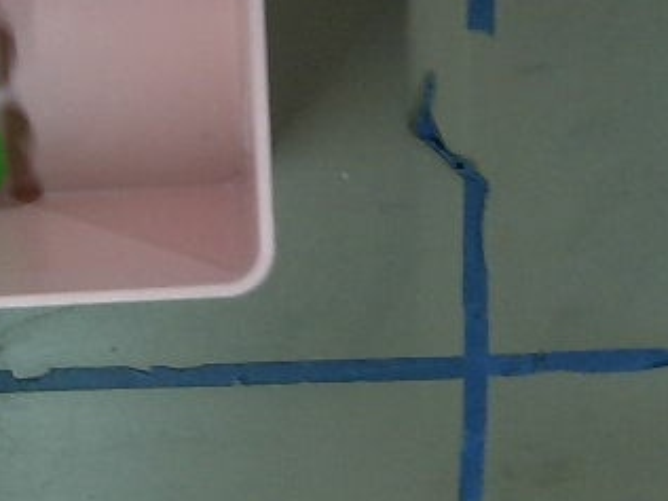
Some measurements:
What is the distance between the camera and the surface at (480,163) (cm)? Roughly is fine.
Somewhere near 39 cm.
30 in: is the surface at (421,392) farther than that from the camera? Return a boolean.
False
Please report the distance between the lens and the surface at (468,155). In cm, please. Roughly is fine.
38 cm, roughly.
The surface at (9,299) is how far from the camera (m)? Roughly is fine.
Estimated at 0.28 m.
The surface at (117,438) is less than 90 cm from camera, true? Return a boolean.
True
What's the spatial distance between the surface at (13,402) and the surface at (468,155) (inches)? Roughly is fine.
It comes to 8 in.
